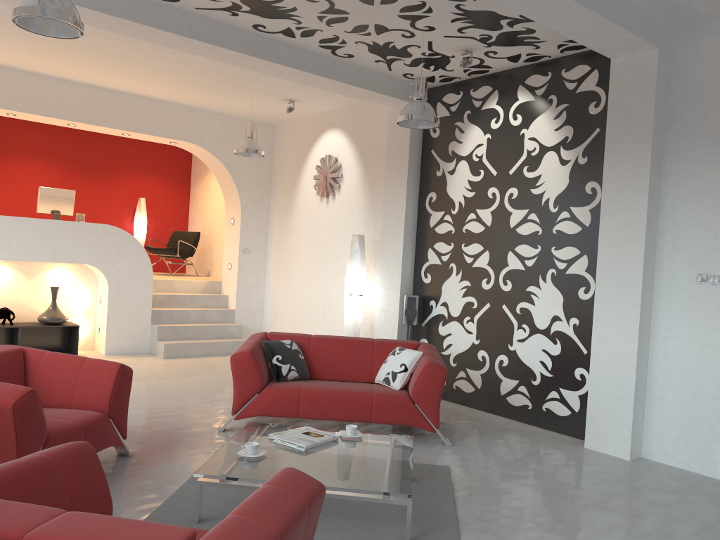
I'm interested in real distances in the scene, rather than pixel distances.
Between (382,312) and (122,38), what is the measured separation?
4.00m

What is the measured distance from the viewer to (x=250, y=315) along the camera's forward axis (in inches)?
381

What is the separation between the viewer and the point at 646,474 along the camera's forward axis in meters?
4.70

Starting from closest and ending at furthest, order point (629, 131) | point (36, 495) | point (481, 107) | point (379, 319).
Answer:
1. point (36, 495)
2. point (629, 131)
3. point (481, 107)
4. point (379, 319)

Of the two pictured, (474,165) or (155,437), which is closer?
(155,437)

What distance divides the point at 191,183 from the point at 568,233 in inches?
327

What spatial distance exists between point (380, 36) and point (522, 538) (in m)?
4.27

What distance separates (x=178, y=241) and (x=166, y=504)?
24.6 feet

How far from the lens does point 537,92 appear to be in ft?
19.9

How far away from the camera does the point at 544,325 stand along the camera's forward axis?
19.3 ft

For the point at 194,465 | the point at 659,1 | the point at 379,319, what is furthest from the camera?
the point at 379,319

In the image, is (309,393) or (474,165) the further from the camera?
(474,165)

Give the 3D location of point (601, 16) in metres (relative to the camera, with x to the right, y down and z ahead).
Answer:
(1.71, -1.79, 4.41)

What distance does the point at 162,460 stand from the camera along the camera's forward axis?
4.33 meters

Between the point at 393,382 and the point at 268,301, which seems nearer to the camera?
the point at 393,382

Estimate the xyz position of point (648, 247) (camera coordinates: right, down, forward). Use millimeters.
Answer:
(2324, -178, 5020)

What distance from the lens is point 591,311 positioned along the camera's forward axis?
5.53 meters

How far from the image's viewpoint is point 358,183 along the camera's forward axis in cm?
812

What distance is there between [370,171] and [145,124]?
318cm

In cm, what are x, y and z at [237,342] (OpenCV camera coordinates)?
(-177, 104, 900)

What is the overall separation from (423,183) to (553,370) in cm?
262

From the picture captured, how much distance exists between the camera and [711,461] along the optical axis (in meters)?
4.72

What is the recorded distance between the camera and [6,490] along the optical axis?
2028 mm
